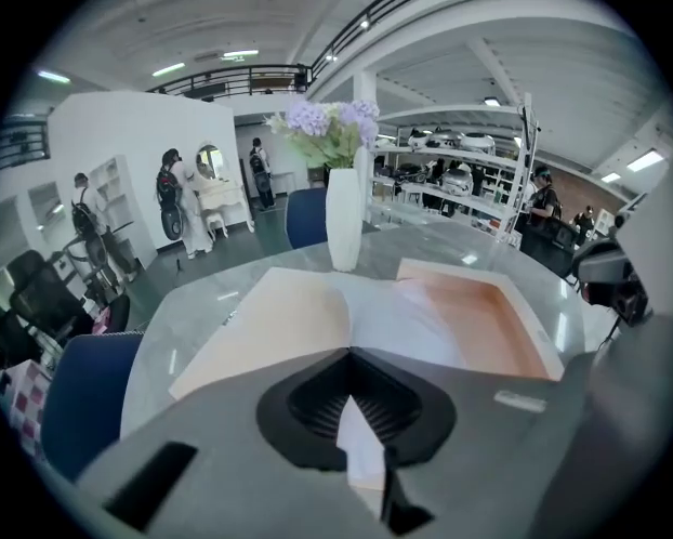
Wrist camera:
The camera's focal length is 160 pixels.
Please tell me the depth of the sheet near 400,315 as seen from the camera. In millimeters, please. A rough figure will do.
253
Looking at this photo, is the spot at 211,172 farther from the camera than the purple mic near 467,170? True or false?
no purple mic visible
